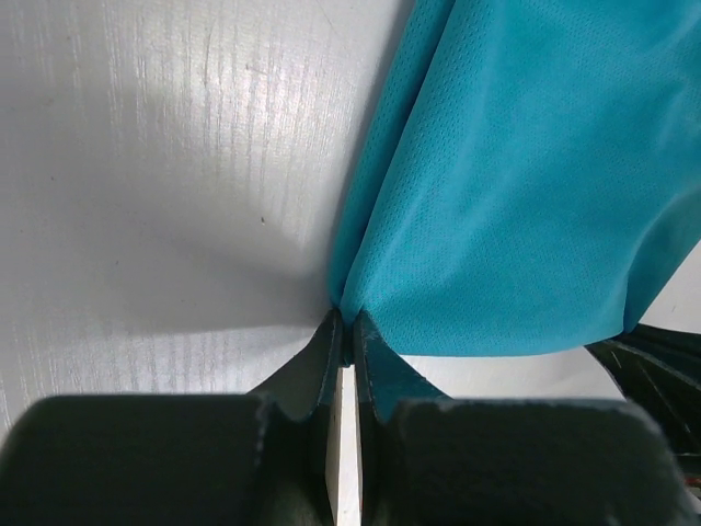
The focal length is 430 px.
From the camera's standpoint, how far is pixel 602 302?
0.208m

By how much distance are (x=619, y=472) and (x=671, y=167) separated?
219 millimetres

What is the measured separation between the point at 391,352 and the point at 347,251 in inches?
1.63

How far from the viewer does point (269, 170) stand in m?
0.115

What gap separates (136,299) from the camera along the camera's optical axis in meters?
0.113

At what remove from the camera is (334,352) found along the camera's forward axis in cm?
10.4

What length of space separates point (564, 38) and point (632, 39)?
0.035 m

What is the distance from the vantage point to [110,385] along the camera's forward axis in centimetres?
12.0

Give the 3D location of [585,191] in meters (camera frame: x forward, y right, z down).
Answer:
(0.178, 0.099, -0.033)

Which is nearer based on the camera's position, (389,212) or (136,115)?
(136,115)

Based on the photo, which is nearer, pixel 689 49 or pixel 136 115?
pixel 136 115

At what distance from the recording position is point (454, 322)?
166mm

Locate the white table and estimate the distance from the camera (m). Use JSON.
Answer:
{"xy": [164, 164], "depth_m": 0.102}

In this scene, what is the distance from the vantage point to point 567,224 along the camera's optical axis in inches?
7.11

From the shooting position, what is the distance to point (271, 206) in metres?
0.120

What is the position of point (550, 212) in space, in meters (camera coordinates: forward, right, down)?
(0.173, 0.082, -0.023)

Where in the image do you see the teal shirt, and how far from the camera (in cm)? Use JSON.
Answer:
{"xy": [526, 186], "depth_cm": 15.9}

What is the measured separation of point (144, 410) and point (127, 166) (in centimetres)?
8.1

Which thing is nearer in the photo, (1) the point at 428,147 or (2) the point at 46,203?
(2) the point at 46,203
